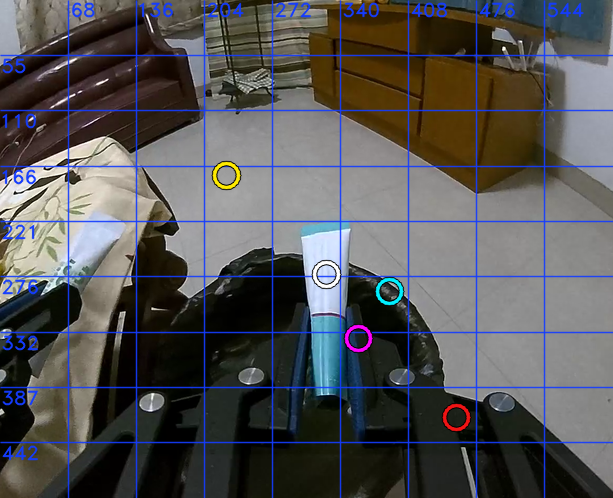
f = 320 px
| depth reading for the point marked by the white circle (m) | 0.129 |
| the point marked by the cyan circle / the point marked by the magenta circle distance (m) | 0.185 |
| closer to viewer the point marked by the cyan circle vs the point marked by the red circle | point marked by the red circle |
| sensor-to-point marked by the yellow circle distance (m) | 1.439 |
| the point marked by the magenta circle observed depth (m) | 0.096 |
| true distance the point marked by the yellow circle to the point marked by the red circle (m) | 1.483 |
